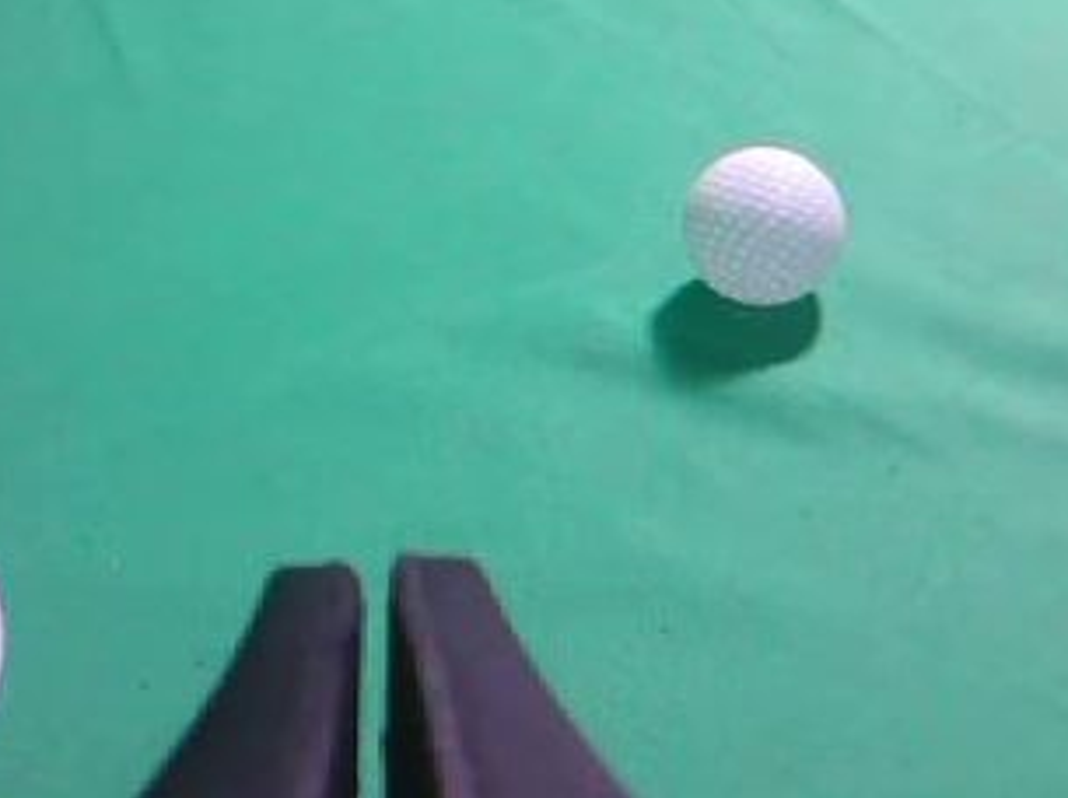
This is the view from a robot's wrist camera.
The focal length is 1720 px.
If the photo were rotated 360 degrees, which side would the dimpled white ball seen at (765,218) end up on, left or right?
right

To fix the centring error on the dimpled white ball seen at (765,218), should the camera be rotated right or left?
right

